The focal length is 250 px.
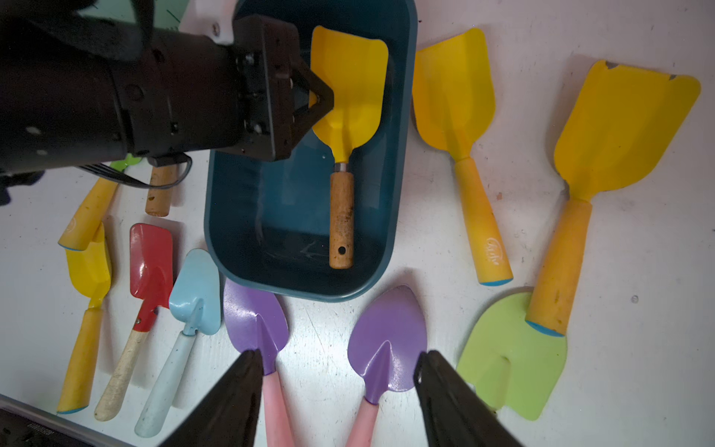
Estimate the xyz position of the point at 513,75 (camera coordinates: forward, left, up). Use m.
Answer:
(0.231, -0.155, 0.127)

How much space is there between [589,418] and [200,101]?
36.3cm

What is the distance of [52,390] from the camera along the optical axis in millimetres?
342

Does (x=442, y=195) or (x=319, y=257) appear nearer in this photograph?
(x=442, y=195)

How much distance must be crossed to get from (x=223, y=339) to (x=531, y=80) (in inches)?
15.72

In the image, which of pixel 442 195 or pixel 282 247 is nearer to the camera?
pixel 442 195

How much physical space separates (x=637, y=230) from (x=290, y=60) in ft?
0.981

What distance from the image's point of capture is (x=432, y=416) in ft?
0.282

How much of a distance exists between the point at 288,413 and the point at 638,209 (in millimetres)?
373

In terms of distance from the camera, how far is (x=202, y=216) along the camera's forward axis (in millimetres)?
296

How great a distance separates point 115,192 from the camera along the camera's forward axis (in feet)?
1.067

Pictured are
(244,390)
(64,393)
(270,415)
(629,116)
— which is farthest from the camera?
(64,393)

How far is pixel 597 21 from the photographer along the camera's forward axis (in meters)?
0.218

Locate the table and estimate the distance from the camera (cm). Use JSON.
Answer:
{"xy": [542, 34], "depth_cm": 22.6}

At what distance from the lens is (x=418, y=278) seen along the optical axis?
245 millimetres

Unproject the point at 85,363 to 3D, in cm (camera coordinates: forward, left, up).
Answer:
(28.8, 30.1, -15.1)

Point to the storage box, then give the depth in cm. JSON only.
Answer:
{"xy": [247, 209], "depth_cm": 27.4}

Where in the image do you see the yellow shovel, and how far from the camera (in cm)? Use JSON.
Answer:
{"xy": [348, 73], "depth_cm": 22.9}

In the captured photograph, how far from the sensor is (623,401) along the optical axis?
8.17 inches

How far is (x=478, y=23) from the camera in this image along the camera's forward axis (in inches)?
9.39
